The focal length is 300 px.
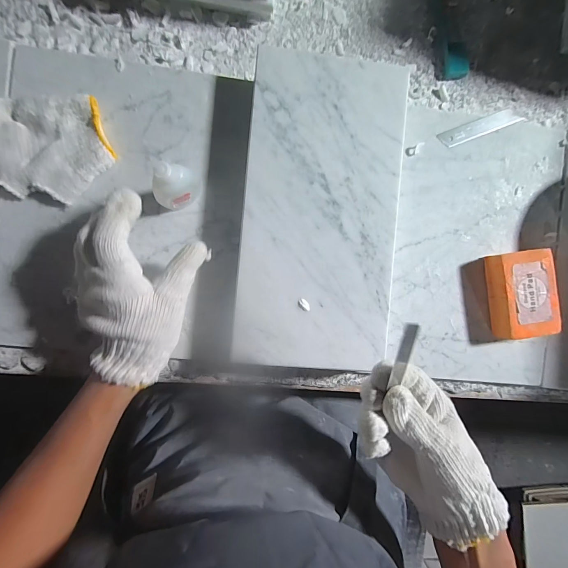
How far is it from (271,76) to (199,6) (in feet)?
0.463

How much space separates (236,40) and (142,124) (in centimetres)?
14.3

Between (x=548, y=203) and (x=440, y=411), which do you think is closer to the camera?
(x=440, y=411)

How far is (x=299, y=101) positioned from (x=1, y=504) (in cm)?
42.1

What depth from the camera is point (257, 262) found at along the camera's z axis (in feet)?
0.951

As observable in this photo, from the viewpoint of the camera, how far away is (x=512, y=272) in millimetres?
323

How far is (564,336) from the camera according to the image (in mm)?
364

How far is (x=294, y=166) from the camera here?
0.294 metres

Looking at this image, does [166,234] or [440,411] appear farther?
[166,234]

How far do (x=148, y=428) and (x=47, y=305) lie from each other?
0.186 metres

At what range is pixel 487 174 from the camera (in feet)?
1.154

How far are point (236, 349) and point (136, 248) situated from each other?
0.500 ft

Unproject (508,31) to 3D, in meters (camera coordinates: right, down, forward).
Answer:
(0.272, -0.305, 0.368)

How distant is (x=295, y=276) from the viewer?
293 millimetres

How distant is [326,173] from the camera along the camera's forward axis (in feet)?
0.971

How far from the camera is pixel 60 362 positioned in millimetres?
322

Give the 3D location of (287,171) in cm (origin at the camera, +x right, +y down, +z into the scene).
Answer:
(0.3, -10.8, 29.3)

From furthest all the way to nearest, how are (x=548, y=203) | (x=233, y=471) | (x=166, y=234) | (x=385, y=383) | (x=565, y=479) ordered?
(x=565, y=479), (x=548, y=203), (x=166, y=234), (x=233, y=471), (x=385, y=383)

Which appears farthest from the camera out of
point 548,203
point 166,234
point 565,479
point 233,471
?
point 565,479

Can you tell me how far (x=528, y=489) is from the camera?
108.5cm

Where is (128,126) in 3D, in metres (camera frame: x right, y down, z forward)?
(-0.162, -0.165, 0.318)

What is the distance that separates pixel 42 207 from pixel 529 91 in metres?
0.568

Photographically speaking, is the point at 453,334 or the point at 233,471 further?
the point at 453,334
